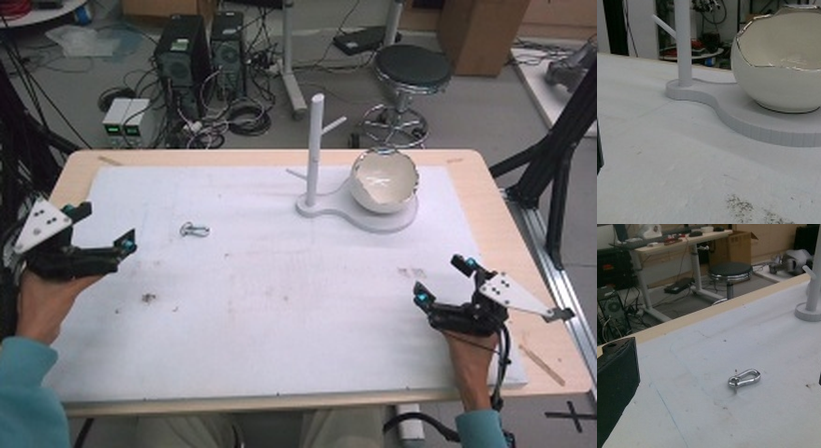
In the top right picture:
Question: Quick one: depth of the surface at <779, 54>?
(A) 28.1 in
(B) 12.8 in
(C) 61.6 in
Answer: B

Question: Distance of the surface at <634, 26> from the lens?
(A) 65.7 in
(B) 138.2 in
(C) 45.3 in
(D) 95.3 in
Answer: D

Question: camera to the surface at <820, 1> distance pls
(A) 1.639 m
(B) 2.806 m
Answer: B

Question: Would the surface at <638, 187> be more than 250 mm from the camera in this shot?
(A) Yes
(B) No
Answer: B

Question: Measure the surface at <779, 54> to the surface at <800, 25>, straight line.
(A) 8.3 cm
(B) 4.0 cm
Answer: B

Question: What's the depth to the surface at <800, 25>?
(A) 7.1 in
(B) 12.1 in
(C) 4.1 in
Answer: B

